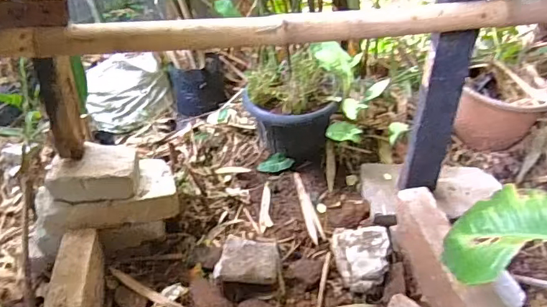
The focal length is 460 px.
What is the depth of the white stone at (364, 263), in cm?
108.4
